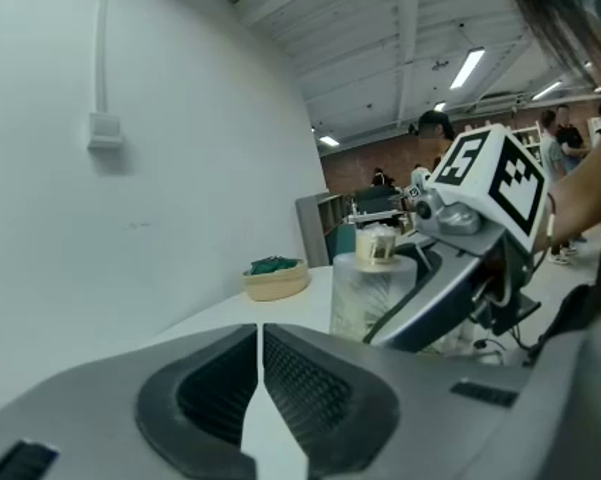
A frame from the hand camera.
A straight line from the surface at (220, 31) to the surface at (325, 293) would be 144 cm long.
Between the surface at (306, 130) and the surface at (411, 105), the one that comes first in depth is the surface at (306, 130).
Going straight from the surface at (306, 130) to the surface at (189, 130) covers 138 cm.
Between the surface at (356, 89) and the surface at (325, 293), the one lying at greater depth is the surface at (356, 89).
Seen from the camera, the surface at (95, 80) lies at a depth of 32 cm.
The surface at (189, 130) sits 65 cm from the camera.
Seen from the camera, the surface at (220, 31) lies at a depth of 83 cm.
